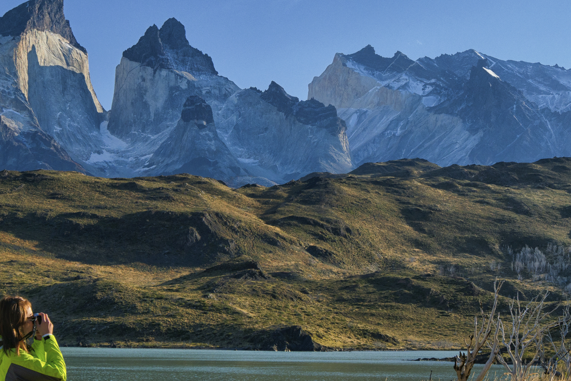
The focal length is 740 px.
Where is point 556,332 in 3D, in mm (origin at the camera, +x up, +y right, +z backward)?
(-12739, 24303, -63956)

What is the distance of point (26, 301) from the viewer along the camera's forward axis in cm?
643

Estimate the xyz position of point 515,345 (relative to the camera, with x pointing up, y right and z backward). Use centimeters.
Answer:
(-283, 419, -1308)

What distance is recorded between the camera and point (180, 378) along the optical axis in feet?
190

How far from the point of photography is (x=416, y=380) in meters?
55.5

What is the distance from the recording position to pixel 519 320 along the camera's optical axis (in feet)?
43.6

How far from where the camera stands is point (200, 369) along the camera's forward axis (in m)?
69.2

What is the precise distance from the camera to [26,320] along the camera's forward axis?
5986mm

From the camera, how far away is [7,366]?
5906mm

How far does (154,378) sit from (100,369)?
12.3m

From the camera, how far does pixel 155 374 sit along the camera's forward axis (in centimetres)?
6057

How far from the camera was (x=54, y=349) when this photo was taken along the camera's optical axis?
607cm

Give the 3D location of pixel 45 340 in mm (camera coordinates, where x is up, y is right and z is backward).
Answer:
(-1157, -1822, -6018)
